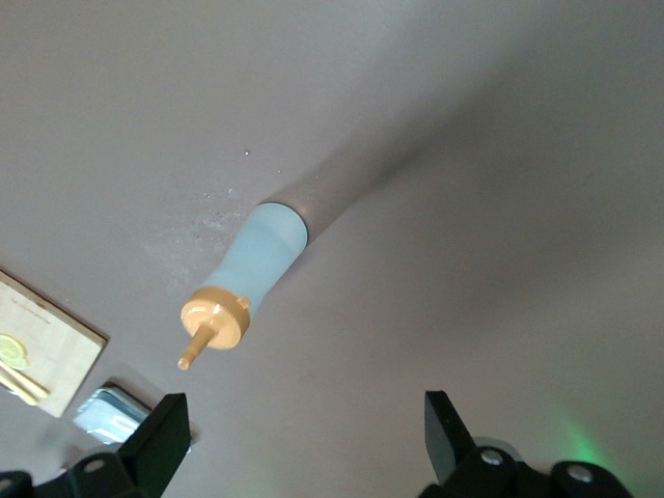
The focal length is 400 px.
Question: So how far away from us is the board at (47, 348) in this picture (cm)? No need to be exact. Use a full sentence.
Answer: Relative to the camera, the board at (47, 348) sits at a depth of 68 cm.

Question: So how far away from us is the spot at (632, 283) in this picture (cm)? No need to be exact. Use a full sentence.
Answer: Relative to the camera, the spot at (632, 283) sits at a depth of 39 cm.

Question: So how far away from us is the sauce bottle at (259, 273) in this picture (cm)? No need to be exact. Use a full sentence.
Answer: Relative to the camera, the sauce bottle at (259, 273) sits at a depth of 36 cm.

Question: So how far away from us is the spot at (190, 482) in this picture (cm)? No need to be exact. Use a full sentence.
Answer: Relative to the camera, the spot at (190, 482) sits at a depth of 88 cm.

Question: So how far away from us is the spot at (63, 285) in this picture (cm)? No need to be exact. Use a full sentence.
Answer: Relative to the camera, the spot at (63, 285) sits at a depth of 61 cm.

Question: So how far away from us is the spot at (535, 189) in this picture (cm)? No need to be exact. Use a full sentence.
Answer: Relative to the camera, the spot at (535, 189) sits at a depth of 36 cm.

